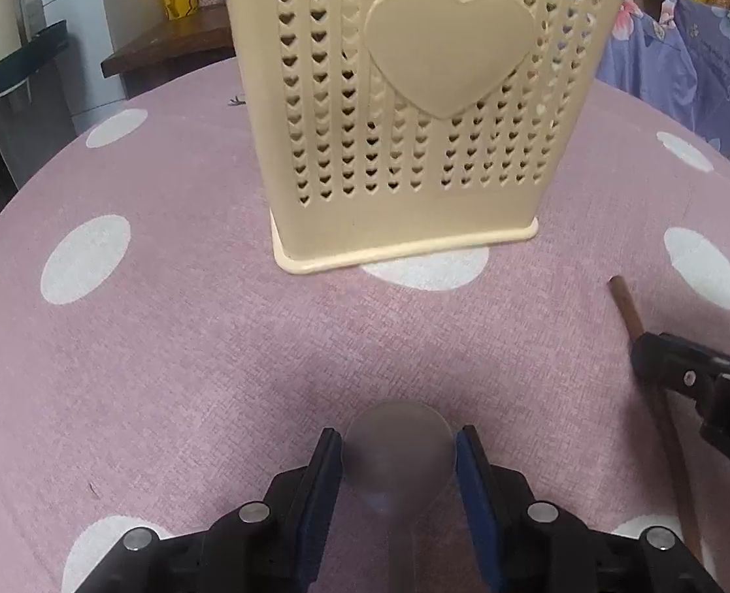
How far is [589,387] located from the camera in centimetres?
13.7

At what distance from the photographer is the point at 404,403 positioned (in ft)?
0.42

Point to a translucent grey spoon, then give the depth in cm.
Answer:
[399,447], 11.7 cm

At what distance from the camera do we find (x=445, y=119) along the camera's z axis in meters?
0.13

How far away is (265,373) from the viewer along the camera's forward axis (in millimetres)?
144

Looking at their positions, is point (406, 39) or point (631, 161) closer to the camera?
point (406, 39)

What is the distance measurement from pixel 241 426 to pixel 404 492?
6.1 cm

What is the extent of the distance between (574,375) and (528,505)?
8.2cm

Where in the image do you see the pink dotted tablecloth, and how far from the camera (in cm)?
(138,355), 15.0 cm

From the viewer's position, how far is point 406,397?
5.40 inches

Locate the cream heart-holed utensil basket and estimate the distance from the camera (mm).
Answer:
(412, 94), 119 mm

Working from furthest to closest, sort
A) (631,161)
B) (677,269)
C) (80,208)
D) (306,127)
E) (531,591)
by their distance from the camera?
(631,161) > (80,208) > (677,269) > (306,127) > (531,591)

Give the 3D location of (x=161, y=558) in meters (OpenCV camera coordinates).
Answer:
(-0.044, 0.052, 0.062)

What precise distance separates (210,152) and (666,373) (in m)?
0.28

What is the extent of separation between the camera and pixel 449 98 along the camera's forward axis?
122 mm

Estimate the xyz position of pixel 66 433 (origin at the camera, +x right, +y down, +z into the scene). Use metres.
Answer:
(-0.127, 0.052, 0.126)

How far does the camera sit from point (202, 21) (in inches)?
24.02

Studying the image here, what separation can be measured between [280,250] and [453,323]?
3.27 inches

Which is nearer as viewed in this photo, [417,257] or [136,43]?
[417,257]

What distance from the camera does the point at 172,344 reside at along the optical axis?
0.15 m
